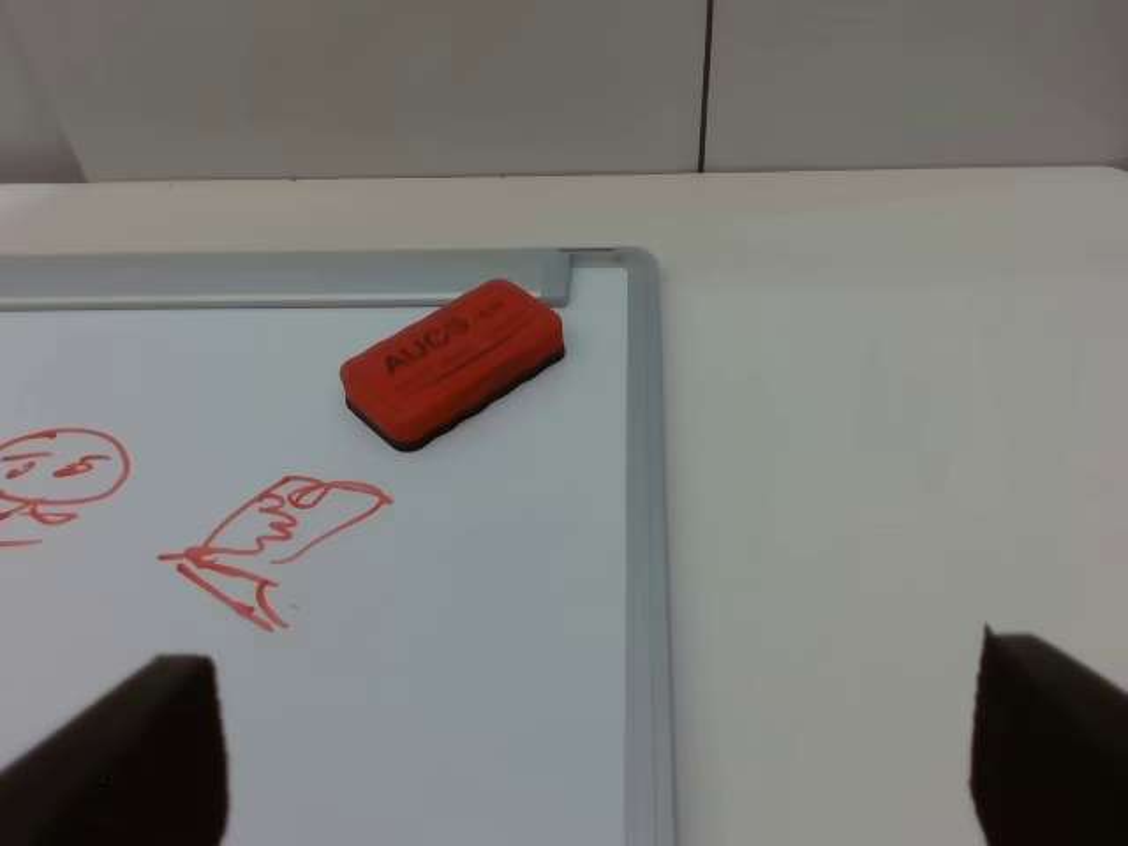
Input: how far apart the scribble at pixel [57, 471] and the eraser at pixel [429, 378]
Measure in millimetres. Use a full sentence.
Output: The actual distance between the scribble at pixel [57, 471] and the eraser at pixel [429, 378] is close to 186 millimetres.
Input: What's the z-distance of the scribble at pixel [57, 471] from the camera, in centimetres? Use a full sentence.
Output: Seen from the camera, the scribble at pixel [57, 471] lies at a depth of 52.2 centimetres.
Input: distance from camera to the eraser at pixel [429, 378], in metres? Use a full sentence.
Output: Measured from the camera, the eraser at pixel [429, 378] is 0.522 metres away.
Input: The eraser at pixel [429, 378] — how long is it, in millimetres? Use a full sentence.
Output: In the real world, the longest dimension of the eraser at pixel [429, 378] is about 113 millimetres.
